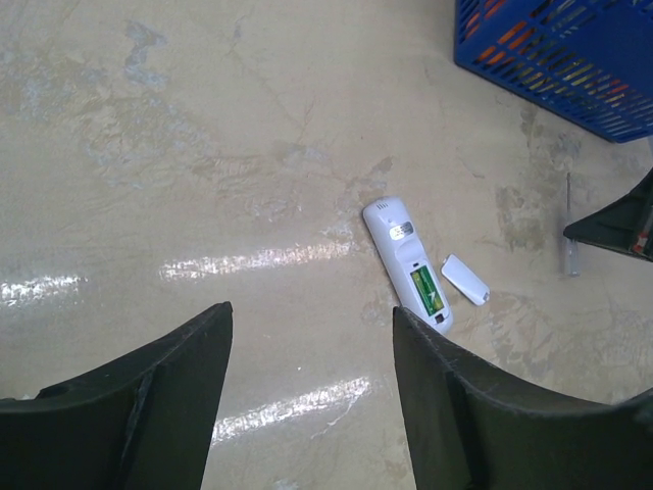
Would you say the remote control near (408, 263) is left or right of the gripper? Right.
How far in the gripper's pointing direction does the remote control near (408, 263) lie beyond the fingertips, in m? About 0.158 m.
